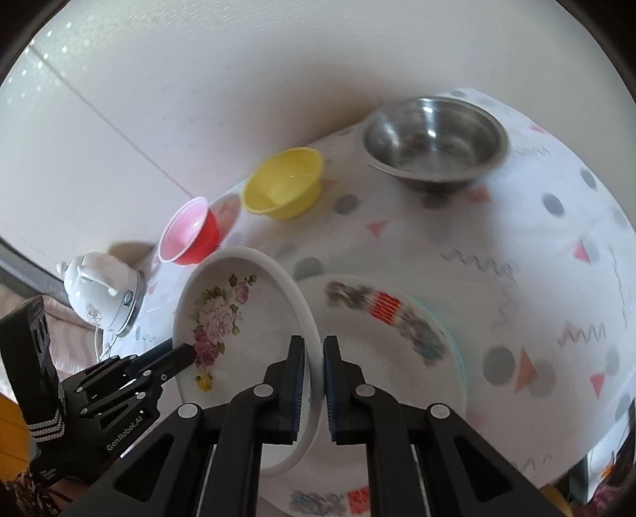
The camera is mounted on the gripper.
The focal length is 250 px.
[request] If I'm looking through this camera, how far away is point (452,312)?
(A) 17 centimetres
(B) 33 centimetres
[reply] (A)
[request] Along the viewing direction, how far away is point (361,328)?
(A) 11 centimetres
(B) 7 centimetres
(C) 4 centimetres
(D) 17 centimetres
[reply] (D)
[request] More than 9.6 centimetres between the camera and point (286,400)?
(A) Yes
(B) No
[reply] (B)
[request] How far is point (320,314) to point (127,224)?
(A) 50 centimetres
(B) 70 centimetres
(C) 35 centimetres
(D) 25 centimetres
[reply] (A)
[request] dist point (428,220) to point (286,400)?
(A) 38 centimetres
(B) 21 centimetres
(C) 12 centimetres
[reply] (B)
